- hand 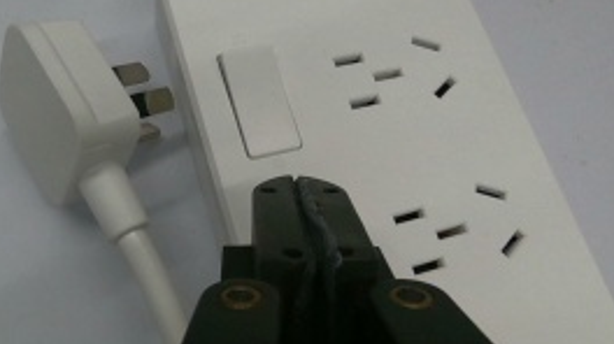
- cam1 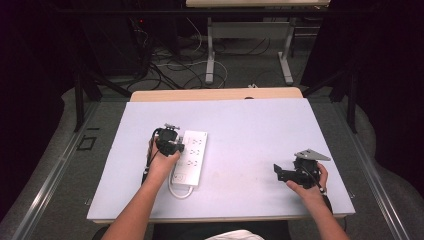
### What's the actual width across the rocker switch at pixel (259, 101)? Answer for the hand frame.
13 millimetres.

